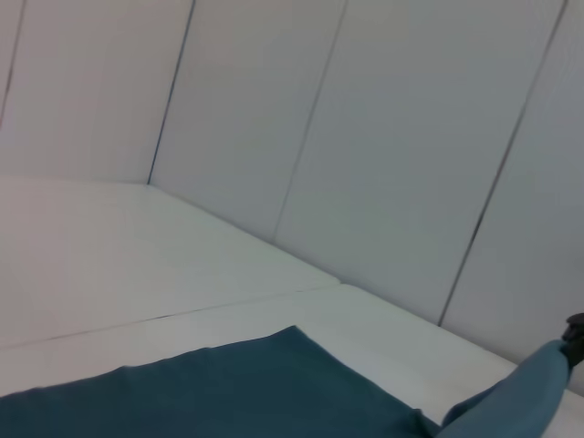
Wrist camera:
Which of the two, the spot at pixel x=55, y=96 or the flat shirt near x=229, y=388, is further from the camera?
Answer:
The spot at pixel x=55, y=96.
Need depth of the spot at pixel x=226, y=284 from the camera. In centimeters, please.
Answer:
87.0 centimeters.
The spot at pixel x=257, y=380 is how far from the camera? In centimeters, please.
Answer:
59.7 centimeters.
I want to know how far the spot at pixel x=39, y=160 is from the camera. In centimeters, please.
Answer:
113.1 centimeters.
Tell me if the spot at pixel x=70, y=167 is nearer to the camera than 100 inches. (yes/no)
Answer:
Yes.
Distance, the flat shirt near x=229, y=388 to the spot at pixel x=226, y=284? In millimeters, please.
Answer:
314 millimeters.
